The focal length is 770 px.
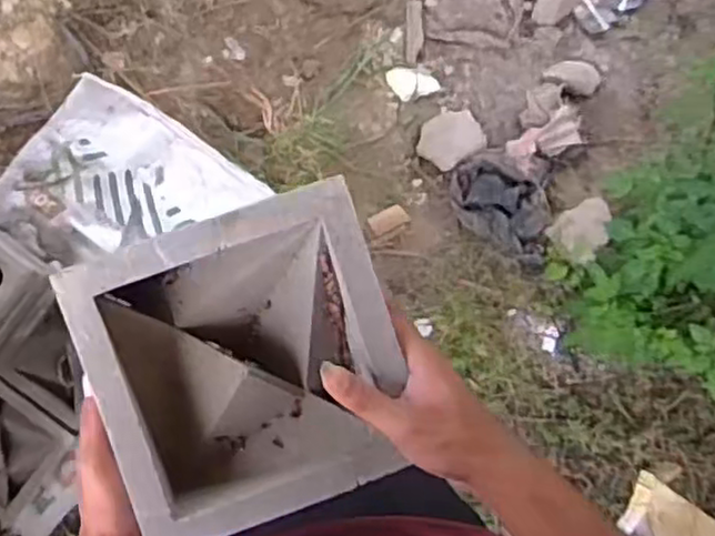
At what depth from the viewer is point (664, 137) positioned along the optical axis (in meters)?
1.594

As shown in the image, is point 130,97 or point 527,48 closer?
point 130,97

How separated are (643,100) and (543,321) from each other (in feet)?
1.628

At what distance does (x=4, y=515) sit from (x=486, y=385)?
93.5 cm

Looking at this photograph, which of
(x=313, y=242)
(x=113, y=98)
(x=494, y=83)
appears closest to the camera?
(x=313, y=242)

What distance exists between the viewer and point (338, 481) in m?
0.520

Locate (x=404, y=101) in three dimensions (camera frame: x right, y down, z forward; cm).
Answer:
(8.7, -33.2, 157.0)

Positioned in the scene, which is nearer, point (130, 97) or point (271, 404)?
point (271, 404)

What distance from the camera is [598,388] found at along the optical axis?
1.538 meters

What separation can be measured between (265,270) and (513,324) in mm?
1107

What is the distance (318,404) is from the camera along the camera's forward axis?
1.793 feet

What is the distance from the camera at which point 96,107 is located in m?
1.442

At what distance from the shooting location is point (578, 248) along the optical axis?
5.027ft

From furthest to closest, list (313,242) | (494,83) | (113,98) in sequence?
(494,83) → (113,98) → (313,242)

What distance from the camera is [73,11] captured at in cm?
143.9

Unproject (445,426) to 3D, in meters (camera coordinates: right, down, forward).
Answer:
(0.053, 0.101, 0.502)

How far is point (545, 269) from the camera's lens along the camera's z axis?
153.3 centimetres

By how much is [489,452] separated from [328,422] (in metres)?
0.111

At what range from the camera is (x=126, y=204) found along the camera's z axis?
1444mm

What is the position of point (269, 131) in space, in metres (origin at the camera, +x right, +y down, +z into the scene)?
(-0.176, -0.266, 1.492)

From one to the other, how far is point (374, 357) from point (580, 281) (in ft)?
3.431

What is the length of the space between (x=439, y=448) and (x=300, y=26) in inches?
47.91

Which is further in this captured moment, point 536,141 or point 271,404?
point 536,141
